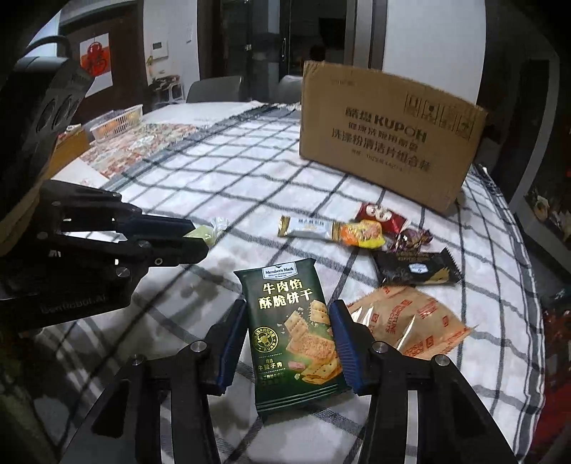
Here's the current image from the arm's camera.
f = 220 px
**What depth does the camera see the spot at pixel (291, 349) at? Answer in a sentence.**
Looking through the camera, the spot at pixel (291, 349) is about 10.3 centimeters away.

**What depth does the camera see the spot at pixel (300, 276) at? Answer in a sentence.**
Looking through the camera, the spot at pixel (300, 276) is about 12.9 centimeters away.

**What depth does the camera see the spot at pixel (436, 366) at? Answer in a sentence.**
Looking through the camera, the spot at pixel (436, 366) is about 6.0 centimeters away.

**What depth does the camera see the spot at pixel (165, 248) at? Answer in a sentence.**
Looking through the camera, the spot at pixel (165, 248) is about 11.4 centimeters away.

